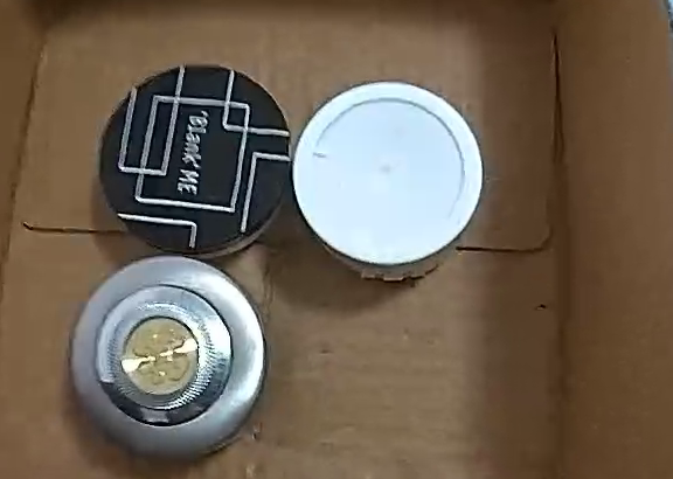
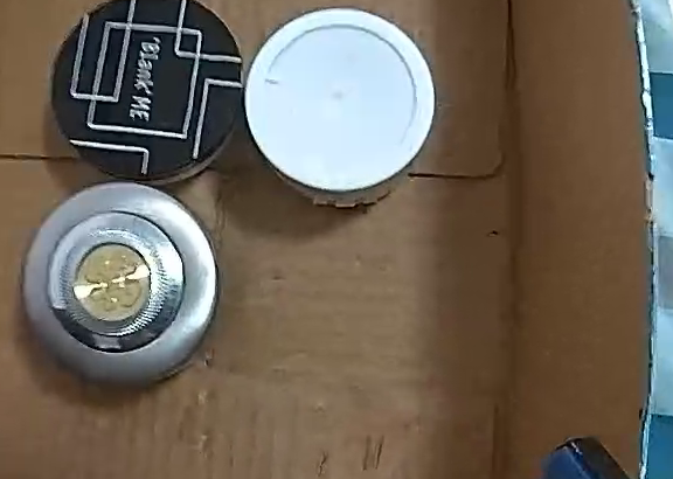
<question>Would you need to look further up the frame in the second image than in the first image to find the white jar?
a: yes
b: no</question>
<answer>a: yes</answer>
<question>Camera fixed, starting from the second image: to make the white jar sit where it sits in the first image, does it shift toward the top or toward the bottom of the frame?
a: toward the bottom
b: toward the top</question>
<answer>a: toward the bottom</answer>
